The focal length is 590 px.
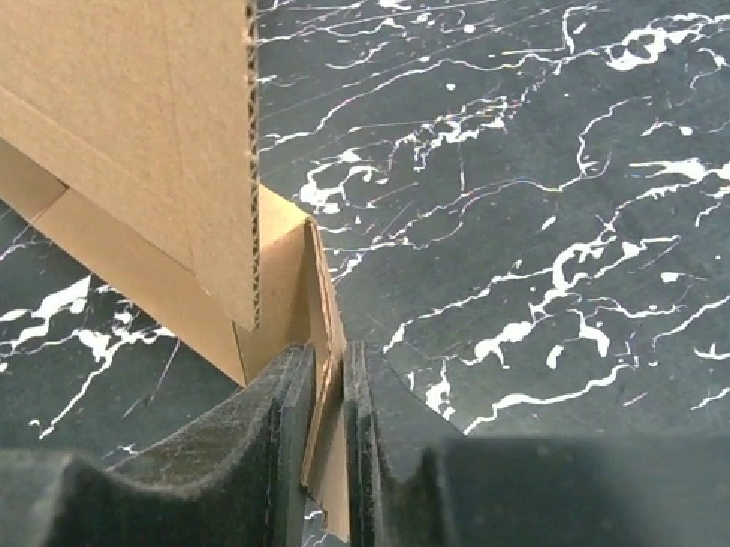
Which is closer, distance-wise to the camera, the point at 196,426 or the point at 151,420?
the point at 196,426

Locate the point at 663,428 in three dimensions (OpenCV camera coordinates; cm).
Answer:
(12.1, 6.3, 23.7)

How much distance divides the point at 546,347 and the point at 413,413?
177mm

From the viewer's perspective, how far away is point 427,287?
0.905 ft

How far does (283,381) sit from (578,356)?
17.7cm

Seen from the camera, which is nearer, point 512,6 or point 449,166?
point 449,166

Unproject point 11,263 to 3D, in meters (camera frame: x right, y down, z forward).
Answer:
(-0.182, -0.005, 0.299)

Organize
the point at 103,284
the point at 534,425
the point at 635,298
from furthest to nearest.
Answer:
the point at 103,284 > the point at 635,298 > the point at 534,425

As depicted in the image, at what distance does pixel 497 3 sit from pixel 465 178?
13.6 centimetres

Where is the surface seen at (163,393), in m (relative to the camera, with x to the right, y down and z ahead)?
(-0.090, 0.054, 0.260)

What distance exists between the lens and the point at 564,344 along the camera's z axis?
25.8cm

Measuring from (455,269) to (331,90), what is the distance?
0.136 m

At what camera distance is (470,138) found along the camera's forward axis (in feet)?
1.039

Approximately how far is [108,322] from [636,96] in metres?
0.299

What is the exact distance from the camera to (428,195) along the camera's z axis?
0.987ft

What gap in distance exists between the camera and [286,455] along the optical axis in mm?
113

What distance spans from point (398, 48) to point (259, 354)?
0.821ft

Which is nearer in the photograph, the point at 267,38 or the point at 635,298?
the point at 635,298

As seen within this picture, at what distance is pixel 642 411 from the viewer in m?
0.241

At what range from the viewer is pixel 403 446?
80 millimetres

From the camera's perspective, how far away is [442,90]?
1.098 feet

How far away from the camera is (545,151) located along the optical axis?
309 millimetres

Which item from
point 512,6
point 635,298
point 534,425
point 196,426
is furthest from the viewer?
point 512,6
